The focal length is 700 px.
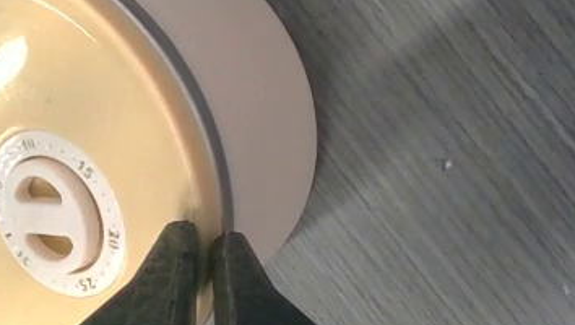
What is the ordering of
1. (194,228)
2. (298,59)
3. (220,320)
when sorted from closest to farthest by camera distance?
1. (220,320)
2. (194,228)
3. (298,59)

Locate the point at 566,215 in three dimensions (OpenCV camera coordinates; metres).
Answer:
(0.070, 0.013, 0.185)

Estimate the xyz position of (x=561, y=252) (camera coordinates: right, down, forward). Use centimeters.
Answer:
(7.0, 2.3, 18.9)

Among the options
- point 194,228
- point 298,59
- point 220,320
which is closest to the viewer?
point 220,320

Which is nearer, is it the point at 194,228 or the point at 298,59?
the point at 194,228

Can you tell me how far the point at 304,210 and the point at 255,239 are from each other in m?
0.055

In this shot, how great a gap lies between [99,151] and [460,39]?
0.094 m

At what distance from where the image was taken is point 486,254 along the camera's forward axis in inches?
7.76

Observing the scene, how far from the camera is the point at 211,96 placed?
14.4 cm

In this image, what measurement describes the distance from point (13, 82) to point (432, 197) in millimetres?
114

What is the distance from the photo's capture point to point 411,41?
0.612 ft

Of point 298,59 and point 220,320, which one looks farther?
point 298,59

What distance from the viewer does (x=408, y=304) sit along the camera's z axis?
212mm

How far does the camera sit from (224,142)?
0.473 feet

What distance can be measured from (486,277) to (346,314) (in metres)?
0.046

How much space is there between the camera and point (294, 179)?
0.180 meters

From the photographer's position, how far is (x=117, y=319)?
0.302ft

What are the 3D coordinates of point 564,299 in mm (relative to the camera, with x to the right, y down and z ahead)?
(72, 36, 192)

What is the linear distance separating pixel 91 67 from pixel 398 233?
104 mm

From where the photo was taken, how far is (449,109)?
0.188 metres

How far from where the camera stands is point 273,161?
16.4 centimetres

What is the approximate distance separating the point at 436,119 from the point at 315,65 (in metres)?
0.036
